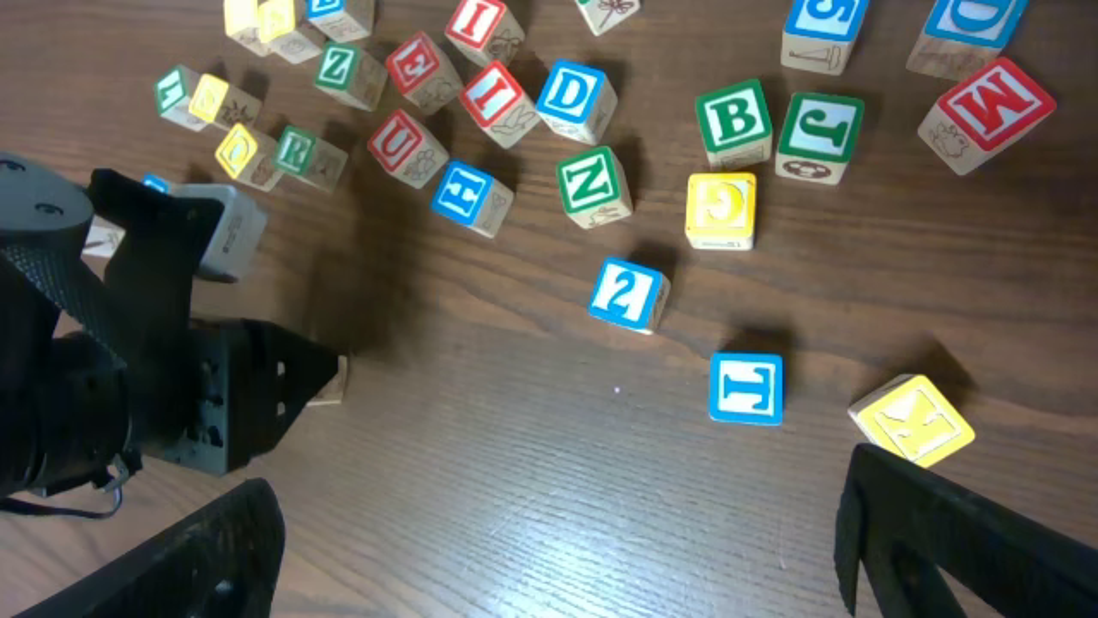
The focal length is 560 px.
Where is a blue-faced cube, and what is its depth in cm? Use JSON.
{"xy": [474, 199], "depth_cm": 30.2}
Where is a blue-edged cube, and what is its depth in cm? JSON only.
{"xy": [745, 375], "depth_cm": 24.4}
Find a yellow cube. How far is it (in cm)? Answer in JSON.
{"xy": [910, 421], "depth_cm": 22.1}
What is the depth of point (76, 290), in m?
0.183
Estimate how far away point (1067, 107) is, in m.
0.239
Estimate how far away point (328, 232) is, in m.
0.375
